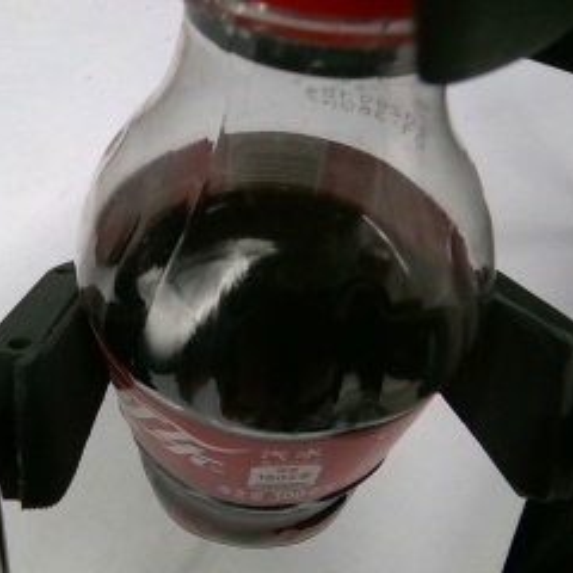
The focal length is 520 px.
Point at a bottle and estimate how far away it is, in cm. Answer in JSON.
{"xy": [285, 273], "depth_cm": 6.6}
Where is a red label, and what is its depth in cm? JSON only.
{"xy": [251, 471], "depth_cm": 8.0}
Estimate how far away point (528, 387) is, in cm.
8.0
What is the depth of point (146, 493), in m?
0.201
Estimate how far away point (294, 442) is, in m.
0.072
